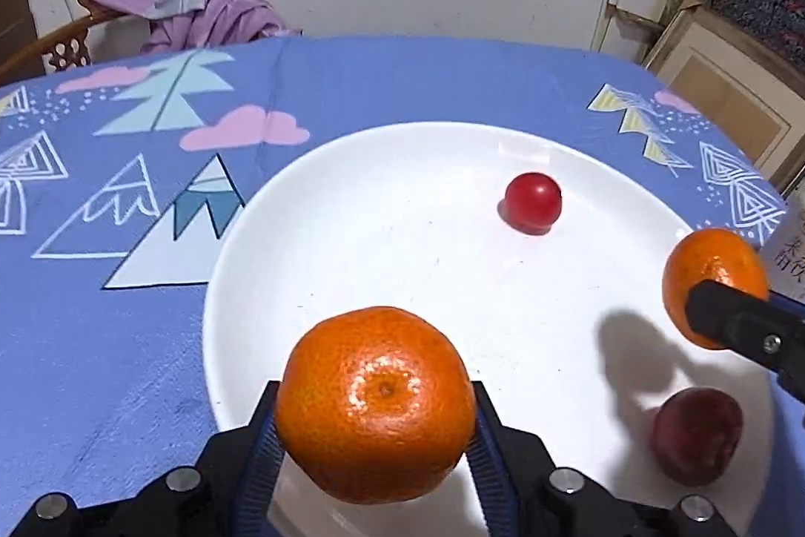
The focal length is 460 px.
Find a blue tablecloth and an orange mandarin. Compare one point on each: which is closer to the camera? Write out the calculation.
Blue tablecloth: pixel (47, 386), depth ≈ 16.1 cm
Orange mandarin: pixel (377, 405), depth ≈ 9.1 cm
Compare the depths: 9.1 < 16.1
Closer to the camera: orange mandarin
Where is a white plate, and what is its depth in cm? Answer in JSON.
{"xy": [381, 164], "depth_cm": 23.5}
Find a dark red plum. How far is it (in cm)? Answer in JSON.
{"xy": [696, 435], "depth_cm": 13.0}
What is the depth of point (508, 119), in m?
0.334
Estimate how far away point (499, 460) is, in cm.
8.4
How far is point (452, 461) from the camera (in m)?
0.096
